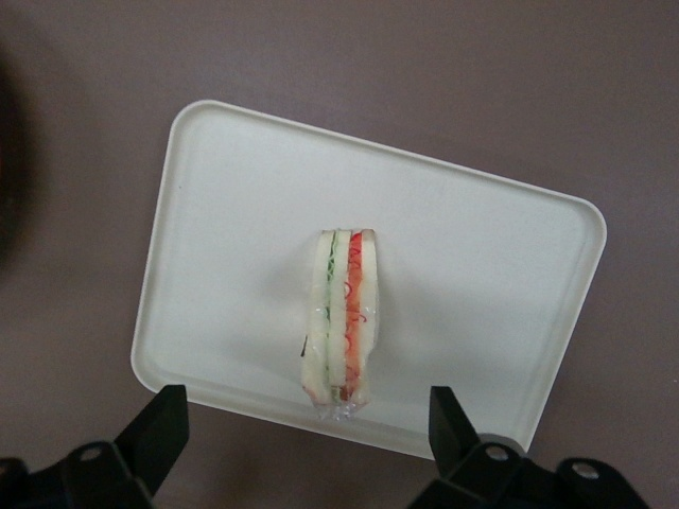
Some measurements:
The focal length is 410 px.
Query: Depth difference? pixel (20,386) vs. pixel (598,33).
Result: 2.4 in
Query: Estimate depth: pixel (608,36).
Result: 13.0 in
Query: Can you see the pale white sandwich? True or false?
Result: True
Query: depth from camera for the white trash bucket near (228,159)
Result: Not in view
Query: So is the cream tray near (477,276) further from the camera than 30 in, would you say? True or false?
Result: False
